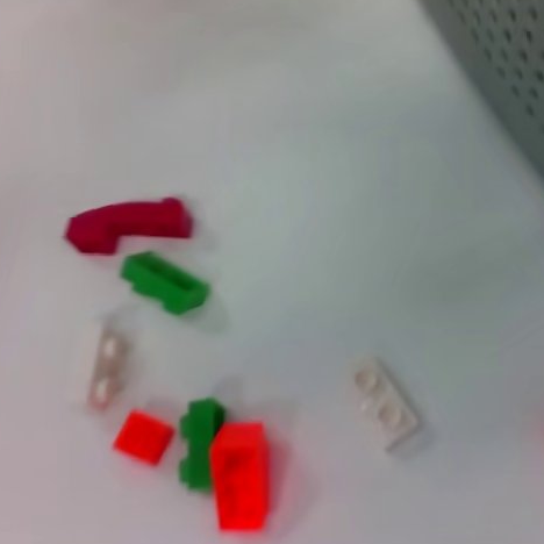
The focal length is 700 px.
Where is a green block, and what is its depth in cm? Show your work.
Position in the image: (157, 279)
Edges: (124, 260), (201, 305)
Size in the image = sqrt((201 - 124)^2 + (305 - 260)^2) = 89 px
Actual size ≈ 3.5 cm
Distance = focal length * actual size / size in the image = 700 * 3.5 / 89 = 27.5 cm
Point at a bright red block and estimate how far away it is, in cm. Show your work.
Position in the image: (143, 438)
Edges: (122, 426), (165, 448)
Size in the image = sqrt((165 - 122)^2 + (448 - 426)^2) = 48 px
Actual size ≈ 1.8 cm
Distance = focal length * actual size / size in the image = 700 * 1.8 / 48 = 26.2 cm
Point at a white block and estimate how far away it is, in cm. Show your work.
Position in the image: (392, 419)
Edges: (353, 365), (404, 439)
Size in the image = sqrt((404 - 353)^2 + (439 - 365)^2) = 90 px
Actual size ≈ 3.4 cm
Distance = focal length * actual size / size in the image = 700 * 3.4 / 90 = 26.4 cm
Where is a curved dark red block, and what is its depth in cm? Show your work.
Position in the image: (94, 231)
Edges: (67, 239), (188, 212)
Size in the image = sqrt((188 - 67)^2 + (239 - 212)^2) = 124 px
Actual size ≈ 5.0 cm
Distance = focal length * actual size / size in the image = 700 * 5.0 / 124 = 28.2 cm
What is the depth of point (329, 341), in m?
0.279
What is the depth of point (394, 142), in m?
0.312
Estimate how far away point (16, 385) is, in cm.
28.3
